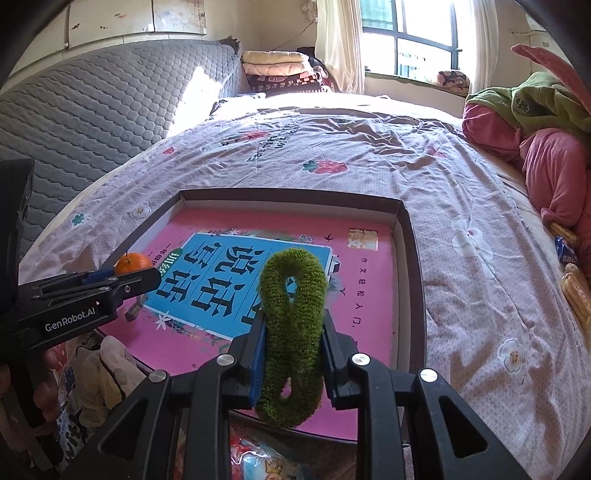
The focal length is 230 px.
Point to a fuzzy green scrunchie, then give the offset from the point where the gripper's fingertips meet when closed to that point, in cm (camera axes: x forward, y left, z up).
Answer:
(294, 318), offset (-3.1, 0.1, 1.0)

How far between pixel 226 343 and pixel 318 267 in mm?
92

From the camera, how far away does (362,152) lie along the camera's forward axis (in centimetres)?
40.0

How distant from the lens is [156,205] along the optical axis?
1.045 feet

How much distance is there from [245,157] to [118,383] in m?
0.435

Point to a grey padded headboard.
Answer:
[92, 103]

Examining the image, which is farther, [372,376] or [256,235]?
[256,235]

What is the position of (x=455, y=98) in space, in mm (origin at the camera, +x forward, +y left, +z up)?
(1602, -1874, 1851)

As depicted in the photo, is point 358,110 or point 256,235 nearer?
point 256,235

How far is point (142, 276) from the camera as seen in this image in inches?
5.78

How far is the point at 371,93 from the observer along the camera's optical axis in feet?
6.306

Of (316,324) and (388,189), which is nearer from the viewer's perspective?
(316,324)

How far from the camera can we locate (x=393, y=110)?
2.353 ft

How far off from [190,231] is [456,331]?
302mm

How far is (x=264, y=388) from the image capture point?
0.289 ft

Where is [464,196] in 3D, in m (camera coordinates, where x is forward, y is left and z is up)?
(0.276, -0.272, 0.099)

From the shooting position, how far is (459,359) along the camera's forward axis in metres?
0.122

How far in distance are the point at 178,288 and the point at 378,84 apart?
2.769m

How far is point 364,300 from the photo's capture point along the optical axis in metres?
0.168
